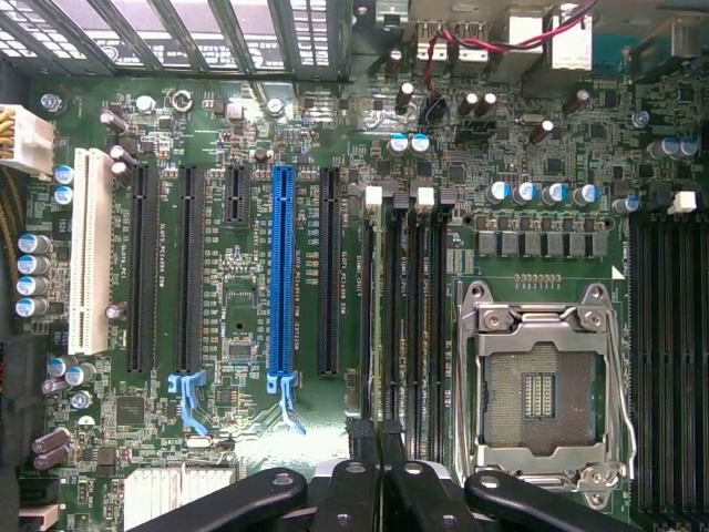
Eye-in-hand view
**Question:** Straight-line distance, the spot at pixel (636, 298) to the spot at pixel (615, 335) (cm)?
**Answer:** Around 2.0 cm.

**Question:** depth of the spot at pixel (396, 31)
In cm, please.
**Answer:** Around 18.4 cm.

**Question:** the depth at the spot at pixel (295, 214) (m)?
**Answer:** Around 0.197 m.

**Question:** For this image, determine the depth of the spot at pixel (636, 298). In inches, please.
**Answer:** Around 7.9 in.

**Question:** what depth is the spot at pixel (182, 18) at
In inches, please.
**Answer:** Around 6.1 in.

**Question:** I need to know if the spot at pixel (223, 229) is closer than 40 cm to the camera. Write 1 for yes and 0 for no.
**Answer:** 1

